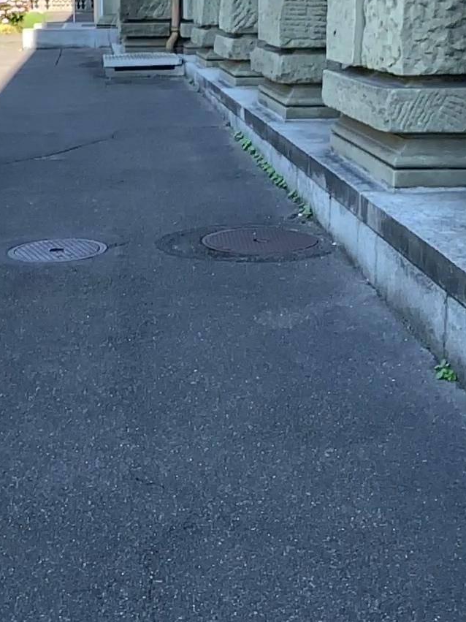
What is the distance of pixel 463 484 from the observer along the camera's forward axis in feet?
11.3

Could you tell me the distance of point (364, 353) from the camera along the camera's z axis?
14.9 feet

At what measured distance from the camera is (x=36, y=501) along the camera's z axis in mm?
3385

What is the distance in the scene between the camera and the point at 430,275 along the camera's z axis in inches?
191

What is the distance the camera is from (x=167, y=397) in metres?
4.15

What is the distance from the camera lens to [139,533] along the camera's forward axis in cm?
319

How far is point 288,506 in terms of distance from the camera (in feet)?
11.0
